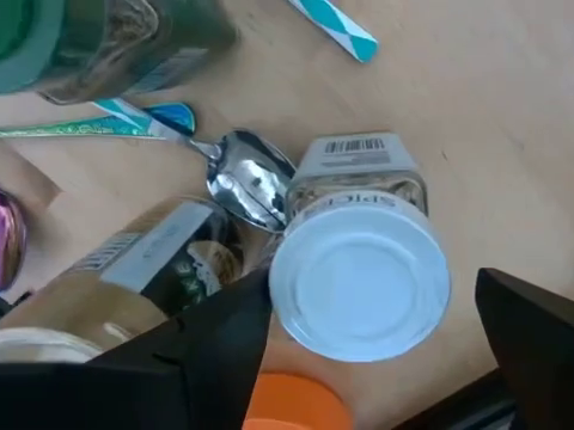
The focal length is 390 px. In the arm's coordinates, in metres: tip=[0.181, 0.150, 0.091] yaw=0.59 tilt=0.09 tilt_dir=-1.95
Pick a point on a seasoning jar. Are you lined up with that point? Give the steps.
Seasoning jar: at (359, 268)
Where the gripper would land: (373, 282)
Offset right in the image ≈ -0.004 m
Offset up in the image ≈ 0.012 m
Image right, in the arm's axes = (cos(yaw), sin(yaw)) = (cos(0.59), sin(0.59)) = (0.831, 0.556)
Image up, in the arm's axes = (-sin(yaw), cos(yaw)) = (-0.556, 0.831)
Move = offset right * image right + offset up * image up = -0.004 * (0.831, 0.556) + 0.012 * (-0.556, 0.831) = (-0.010, 0.008) m
New position = tip + move = (0.181, 0.150) + (-0.010, 0.008) = (0.171, 0.158) m
Distance to move = sqrt((-0.010)^2 + 0.008^2) = 0.013 m
Lined up (within 0.02 m)? 0.013 < 0.02, so yes
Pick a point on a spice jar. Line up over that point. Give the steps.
Spice jar: at (164, 263)
Where the gripper would land: (373, 282)
Offset right in the image ≈ -0.075 m
Offset up in the image ≈ -0.011 m, after correcting for the viewing angle (in raw pixels, the point is above the landing spot)
Image right, in the arm's axes = (cos(yaw), sin(yaw)) = (cos(0.59), sin(0.59)) = (0.831, 0.556)
Image up, in the arm's axes = (-sin(yaw), cos(yaw)) = (-0.556, 0.831)
Move = offset right * image right + offset up * image up = -0.075 * (0.831, 0.556) + (-0.011) * (-0.556, 0.831) = (-0.056, -0.051) m
New position = tip + move = (0.181, 0.150) + (-0.056, -0.051) = (0.125, 0.099) m
Distance to move = sqrt((-0.056)^2 + (-0.051)^2) = 0.076 m
Lined up before the move (within 0.02 m)? 0.076 >= 0.02, so no
